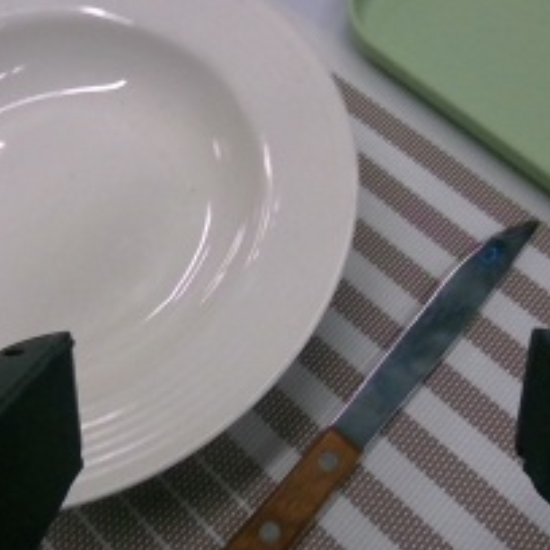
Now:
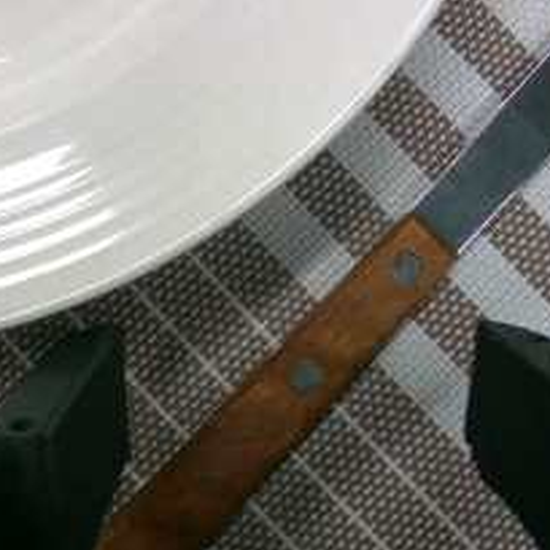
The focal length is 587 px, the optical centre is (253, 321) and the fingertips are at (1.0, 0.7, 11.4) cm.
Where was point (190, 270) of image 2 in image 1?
[197, 468]
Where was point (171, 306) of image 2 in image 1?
[185, 491]
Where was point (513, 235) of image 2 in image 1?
[402, 436]
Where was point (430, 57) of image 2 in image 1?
[340, 331]
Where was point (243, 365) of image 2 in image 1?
[232, 529]
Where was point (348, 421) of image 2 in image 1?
out of view
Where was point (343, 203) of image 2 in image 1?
[292, 421]
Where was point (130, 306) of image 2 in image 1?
[160, 491]
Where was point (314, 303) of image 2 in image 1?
[275, 486]
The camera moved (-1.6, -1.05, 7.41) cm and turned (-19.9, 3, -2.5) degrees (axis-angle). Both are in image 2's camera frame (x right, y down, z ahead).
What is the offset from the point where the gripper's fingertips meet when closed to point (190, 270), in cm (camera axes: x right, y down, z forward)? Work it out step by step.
Match in image 1: (197, 468)
Lens distortion: small
With the camera's turn undone = (197, 468) rotated by (19.9, -3, 2.5) degrees = (165, 258)
Parallax in x = 165 - 190 = -25 px
Pixels from centre = 165 - 253 = -88 px
Depth = (focal length × move right - pixels from centre × move ahead) / parallax = (587 × (-1.6) - (-88) × 7.41) / (-25) = (-939.2 - (-652.08)) / (-25) = -287.12 / (-25) = 11.5 cm
Right of the camera = (x - centre x) × depth / focal length = (190 - 253) × 11.5 / 587 = -1.2 cm
Down from the camera = (y - centre y) × depth / focal length = (270 - 321) × 11.5 / 587 = -1.0 cm
From the fingertips = (right, down, depth) - fingertips = (-1.2, -1.0, 11.5) - (1.0, 0.7, 11.4) = (-2.2, -1.7, 0.1) cm
Is that point where the fingertips would close? maybe
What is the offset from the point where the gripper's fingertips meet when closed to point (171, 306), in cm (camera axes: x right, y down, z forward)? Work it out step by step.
Match in image 1: (185, 491)
Lens distortion: small
With the camera's turn undone = (185, 491) rotated by (19.9, -3, 2.5) degrees = (154, 279)
Parallax in y = 279 - 306 = -27 px
Pixels from centre = 279 - 321 = -42 px
Depth = (focal length × move down - pixels from centre × move ahead) / parallax = (587 × (-1.05) - (-42) × 7.41) / (-27) = (-616.35 - (-311.22)) / (-27) = -305.13 / (-27) = 11.3 cm
Right of the camera = (x - centre x) × depth / focal length = (171 - 253) × 11.3 / 587 = -1.6 cm
Down from the camera = (y - centre y) × depth / focal length = (306 - 321) × 11.3 / 587 = -0.3 cm
From the fingertips = (right, down, depth) - fingertips = (-1.6, -0.3, 11.3) - (1.0, 0.7, 11.4) = (-2.6, -1.0, -0.1) cm
Is that point where the fingertips would close? maybe
